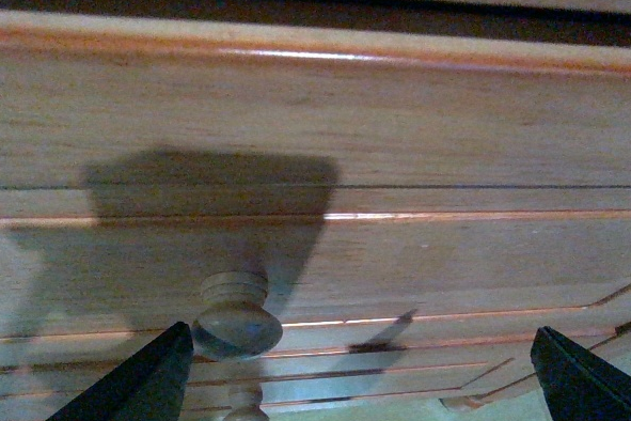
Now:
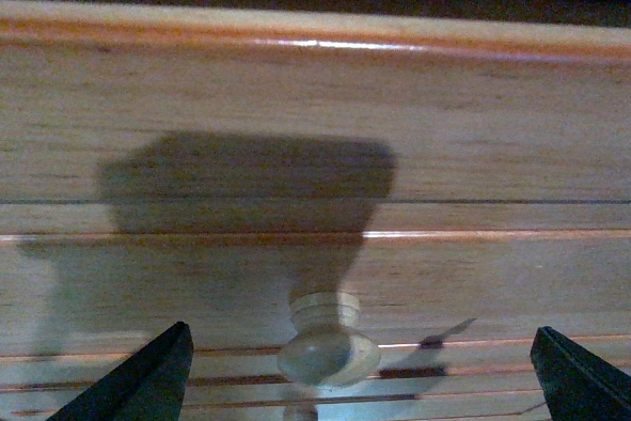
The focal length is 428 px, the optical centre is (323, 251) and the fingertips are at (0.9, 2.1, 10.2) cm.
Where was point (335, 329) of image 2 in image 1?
[236, 306]
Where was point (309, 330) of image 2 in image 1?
[213, 307]
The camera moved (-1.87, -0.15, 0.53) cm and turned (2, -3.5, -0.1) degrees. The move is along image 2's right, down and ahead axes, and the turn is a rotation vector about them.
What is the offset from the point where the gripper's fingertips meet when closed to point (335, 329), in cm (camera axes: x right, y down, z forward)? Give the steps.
Match in image 1: (236, 306)
Lens distortion: small
With the camera's turn undone = (236, 306) rotated by (-2, 3.5, 0.1) degrees = (262, 320)
Parallax in x = 262 - 335 = -73 px
Pixels from centre = 262 - 323 = -61 px
Depth = (focal length * move right - pixels from centre * move ahead) / parallax = (428 * (-1.87) - (-61) * 0.53) / (-73) = (-800.36 - (-32.33)) / (-73) = -768.03 / (-73) = 10.5 cm
Right of the camera = (x - centre x) * depth / focal length = (335 - 323) * 10.5 / 428 = 0.3 cm
Down from the camera = (y - centre y) * depth / focal length = (329 - 251) * 10.5 / 428 = 1.9 cm
From the fingertips = (right, down, depth) - fingertips = (0.3, 1.9, 10.5) - (0.9, 2.1, 10.2) = (-0.6, -0.2, 0.3) cm
Between the fingers? yes
